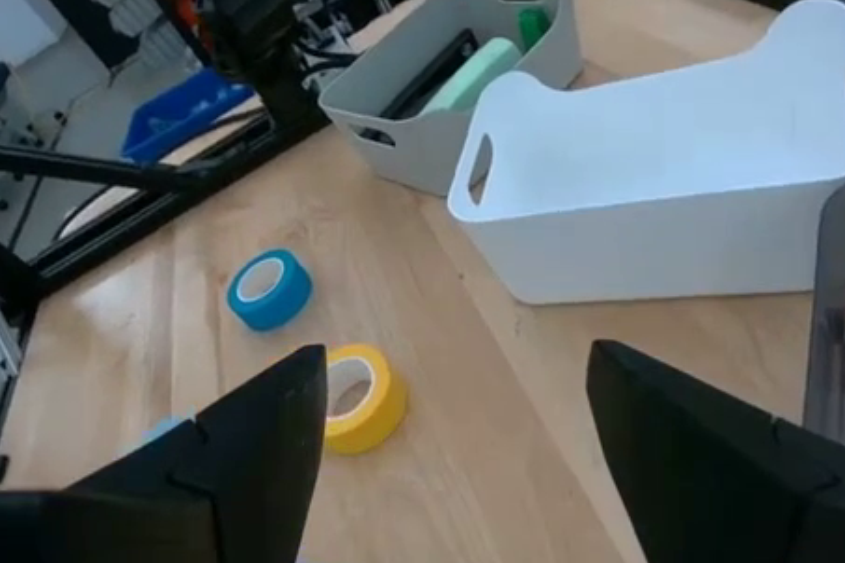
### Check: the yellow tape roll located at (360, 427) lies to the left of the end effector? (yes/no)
Yes.

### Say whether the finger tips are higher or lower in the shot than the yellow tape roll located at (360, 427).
Higher.

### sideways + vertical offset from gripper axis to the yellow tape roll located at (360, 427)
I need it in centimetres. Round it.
3 centimetres left, 15 centimetres down.

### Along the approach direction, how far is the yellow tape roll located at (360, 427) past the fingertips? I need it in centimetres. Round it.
19 centimetres forward.

